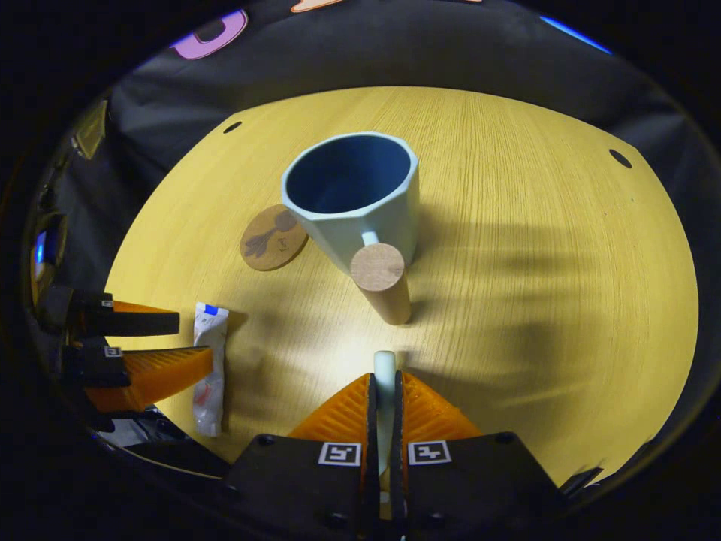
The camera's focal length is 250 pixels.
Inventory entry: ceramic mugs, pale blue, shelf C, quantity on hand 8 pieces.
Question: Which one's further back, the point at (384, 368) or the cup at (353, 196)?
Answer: the cup

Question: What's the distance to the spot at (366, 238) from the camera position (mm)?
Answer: 103 mm

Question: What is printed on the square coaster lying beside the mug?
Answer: The coaster is actually round, and it has a dark design on it.

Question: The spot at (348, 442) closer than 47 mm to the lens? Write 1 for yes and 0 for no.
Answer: 0

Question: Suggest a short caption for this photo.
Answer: Robot gripper at work over a tabletop

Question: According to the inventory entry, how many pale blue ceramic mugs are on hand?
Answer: There are 8 pieces on hand.

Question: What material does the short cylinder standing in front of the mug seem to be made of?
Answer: It seems to be made of wood.

